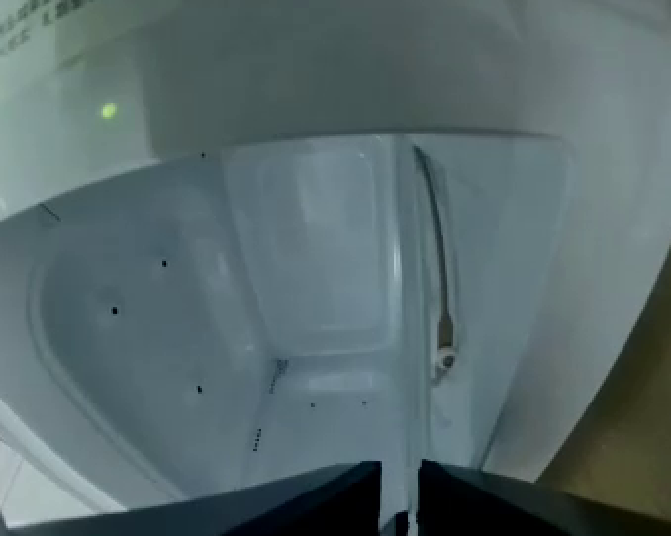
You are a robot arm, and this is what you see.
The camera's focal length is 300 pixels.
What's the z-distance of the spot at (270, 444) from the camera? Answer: 303 millimeters.
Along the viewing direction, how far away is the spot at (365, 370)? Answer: 375 millimeters.
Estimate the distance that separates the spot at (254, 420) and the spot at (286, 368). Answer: 84 millimeters.
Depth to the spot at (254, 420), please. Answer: 318 millimeters.
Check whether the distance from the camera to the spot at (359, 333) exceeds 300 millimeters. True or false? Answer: True.
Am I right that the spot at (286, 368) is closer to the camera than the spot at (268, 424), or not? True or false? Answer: False.
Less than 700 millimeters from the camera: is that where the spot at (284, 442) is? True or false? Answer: True.
